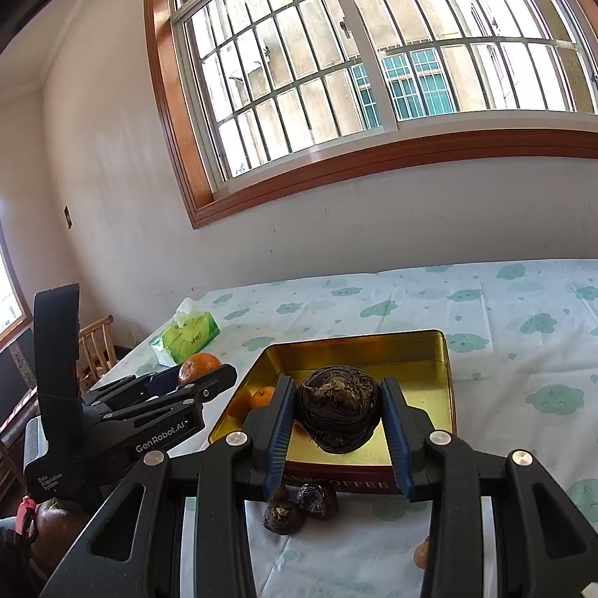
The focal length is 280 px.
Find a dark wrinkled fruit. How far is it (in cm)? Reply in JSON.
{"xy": [337, 405], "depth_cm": 10.4}
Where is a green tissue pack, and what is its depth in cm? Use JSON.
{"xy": [192, 329], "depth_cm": 52.8}
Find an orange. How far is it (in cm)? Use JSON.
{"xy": [199, 364], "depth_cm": 20.2}
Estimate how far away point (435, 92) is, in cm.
62.3
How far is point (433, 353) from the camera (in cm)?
33.1
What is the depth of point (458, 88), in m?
0.587
